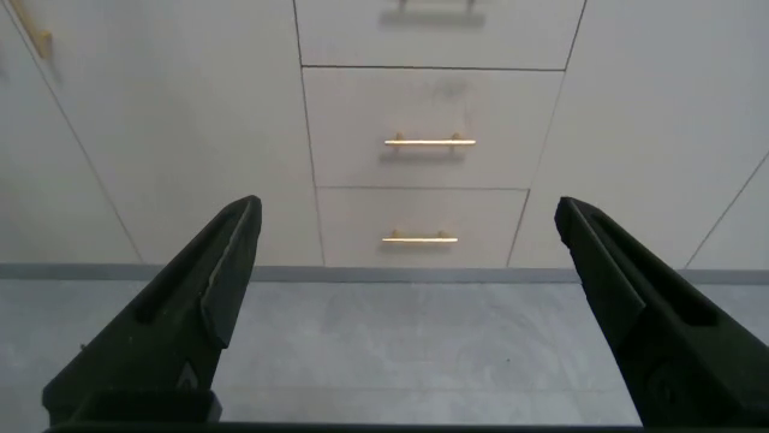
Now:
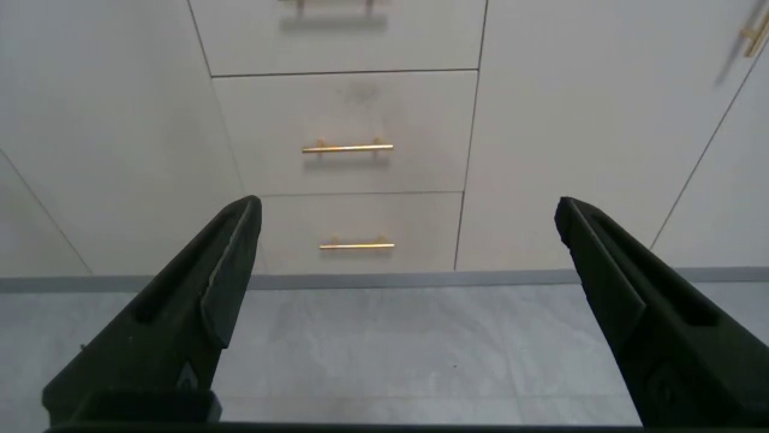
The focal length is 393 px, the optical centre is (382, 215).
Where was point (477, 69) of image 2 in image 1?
[564, 70]
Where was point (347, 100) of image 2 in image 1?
[434, 95]
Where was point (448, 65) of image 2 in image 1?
[538, 65]
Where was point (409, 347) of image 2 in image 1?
[464, 340]
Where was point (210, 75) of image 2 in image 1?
[301, 64]
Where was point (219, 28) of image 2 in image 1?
[323, 18]
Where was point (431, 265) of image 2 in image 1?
[483, 261]
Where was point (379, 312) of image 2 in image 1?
[431, 306]
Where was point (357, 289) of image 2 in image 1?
[408, 283]
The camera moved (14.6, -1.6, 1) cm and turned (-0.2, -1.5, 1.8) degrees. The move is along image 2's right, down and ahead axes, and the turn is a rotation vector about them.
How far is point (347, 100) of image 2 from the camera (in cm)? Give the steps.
In image 1: (434, 95)
Lens distortion: small
Without the rotation = (434, 95) rotated by (0.2, 1.5, -1.8) degrees = (441, 91)
Parallax in x = 441 − 347 = 94 px
Pixels from centre = 441 − 382 = 59 px
Depth = (focal length × move right − pixels from centre × move ahead) ÷ parallax = (393 × 14.6 − 59 × 1) ÷ 94 = (5737.8 − 59) ÷ 94 = 5678.8 ÷ 94 = 60.4 cm
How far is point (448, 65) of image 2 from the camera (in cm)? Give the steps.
In image 1: (538, 65)
Lens distortion: small
Without the rotation = (538, 65) rotated by (0.2, 1.5, -1.8) degrees = (545, 57)
Parallax in x = 545 − 448 = 97 px
Pixels from centre = 545 − 382 = 163 px
Depth = (focal length × move right − pixels from centre × move ahead) ÷ parallax = (393 × 14.6 − 163 × 1) ÷ 97 = (5737.8 − 163) ÷ 97 = 5574.8 ÷ 97 = 57.5 cm
